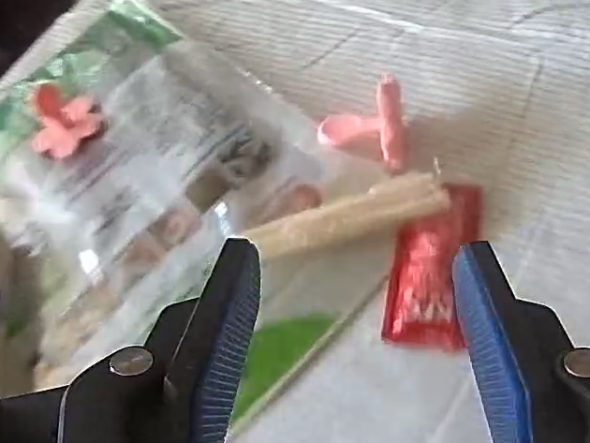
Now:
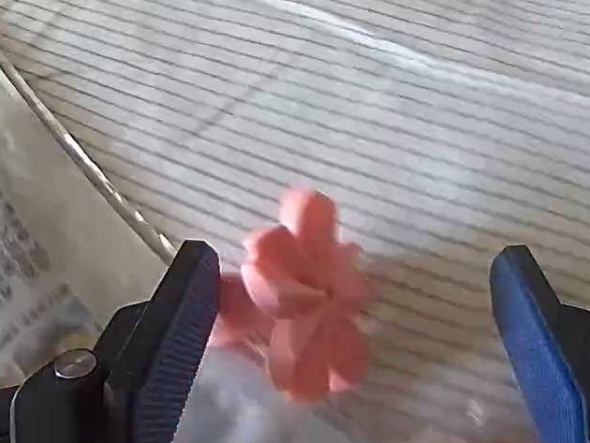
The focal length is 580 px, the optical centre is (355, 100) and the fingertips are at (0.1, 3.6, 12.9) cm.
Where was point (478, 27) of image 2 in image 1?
[450, 12]
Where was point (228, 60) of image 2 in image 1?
[321, 34]
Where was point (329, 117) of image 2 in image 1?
[372, 55]
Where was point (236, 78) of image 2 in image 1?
[326, 42]
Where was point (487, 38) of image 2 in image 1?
[455, 17]
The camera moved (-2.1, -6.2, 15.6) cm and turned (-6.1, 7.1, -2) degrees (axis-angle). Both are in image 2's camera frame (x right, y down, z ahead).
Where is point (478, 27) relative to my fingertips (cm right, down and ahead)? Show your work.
Match in image 1: (450, 12)
Lens distortion: small
With the camera's turn undone = (450, 12) rotated by (6.1, -7.1, 2) degrees = (383, -49)
Parallax in x = 383 - 478 = -95 px
Pixels from centre = 383 - 355 = 28 px
Depth = (focal length * move right - pixels from centre * move ahead) / parallax = (580 * (-2.1) - 28 * 15.6) / (-95) = (-1218 - 436.8) / (-95) = -1654.8 / (-95) = 17.4 cm
Right of the camera = (x - centre x) * depth / focal length = (478 - 355) * 17.4 / 580 = 3.7 cm
Down from the camera = (y - centre y) * depth / focal length = (27 - 100) * 17.4 / 580 = -2.2 cm
From the fingertips = (right, down, depth) - fingertips = (3.7, -2.2, 17.4) - (0.1, 3.6, 12.9) = (3.6, -5.8, 4.5) cm
If I closed now, would that point be between the fingertips? no
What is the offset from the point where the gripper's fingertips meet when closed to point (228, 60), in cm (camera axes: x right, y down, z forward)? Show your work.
Match in image 1: (321, 34)
Lens distortion: small
With the camera's turn undone = (321, 34) rotated by (6.1, -7.1, 2) degrees = (250, -34)
Parallax in y = -34 - 60 = -94 px
Pixels from centre = -34 - 100 = -134 px
Depth = (focal length * move down - pixels from centre * move ahead) / parallax = (580 * (-6.2) - (-134) * 15.6) / (-94) = (-3596 - (-2090.4)) / (-94) = -1505.6 / (-94) = 16.0 cm
Right of the camera = (x - centre x) * depth / focal length = (228 - 355) * 16.0 / 580 = -3.5 cm
Down from the camera = (y - centre y) * depth / focal length = (60 - 100) * 16.0 / 580 = -1.1 cm
From the fingertips = (right, down, depth) - fingertips = (-3.5, -1.1, 16.0) - (0.1, 3.6, 12.9) = (-3.6, -4.7, 3.1) cm
If I closed now, would that point be between the fingertips? no
